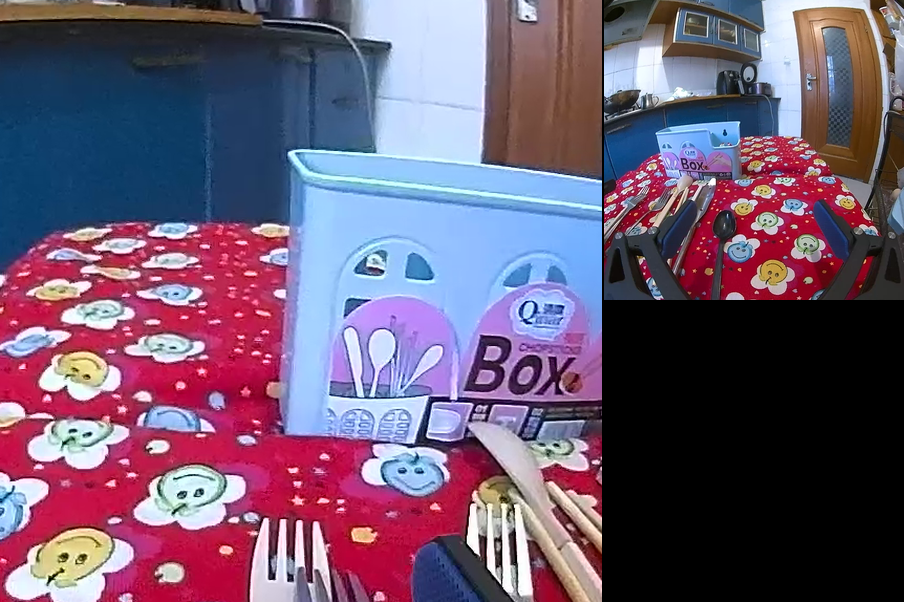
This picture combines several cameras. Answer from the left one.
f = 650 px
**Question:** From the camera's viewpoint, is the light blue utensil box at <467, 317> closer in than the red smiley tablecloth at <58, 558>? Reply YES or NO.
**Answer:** NO

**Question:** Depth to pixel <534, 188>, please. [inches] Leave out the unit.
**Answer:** 11.9

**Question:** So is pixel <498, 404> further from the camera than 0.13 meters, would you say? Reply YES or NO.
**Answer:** YES

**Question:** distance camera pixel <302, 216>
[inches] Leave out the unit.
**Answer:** 9.7

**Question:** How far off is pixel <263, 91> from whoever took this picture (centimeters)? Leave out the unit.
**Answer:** 112.5

